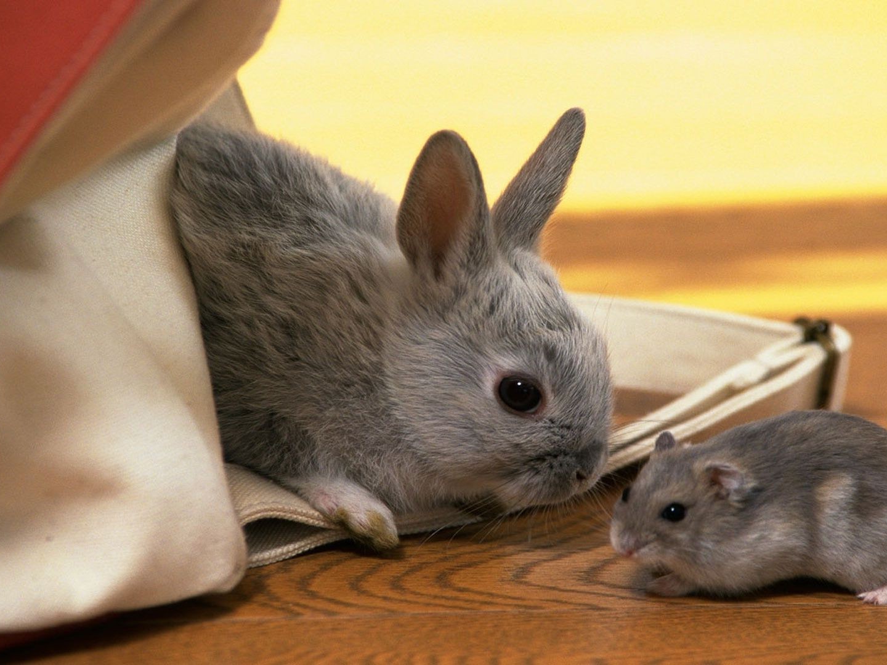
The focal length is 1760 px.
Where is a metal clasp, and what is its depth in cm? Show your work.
Location: (828, 346)
Opposite edges: (814, 318), (830, 403)
Size in the image = √((830 - 814)² + (403 - 318)²) = 86 px
Actual size ≈ 2.7 cm
Distance = focal length × actual size / size in the image = 1760 × 2.7 / 86 = 55.3 cm
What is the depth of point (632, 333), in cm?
60.4
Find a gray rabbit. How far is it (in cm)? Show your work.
Location: (390, 329)
Opposite edges: (174, 183), (600, 468)
Size in the image = √((600 - 174)² + (468 - 183)²) = 513 px
Actual size ≈ 13.8 cm
Distance = focal length × actual size / size in the image = 1760 × 13.8 / 513 = 47.3 cm
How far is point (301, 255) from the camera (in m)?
0.476
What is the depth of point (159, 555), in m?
0.405
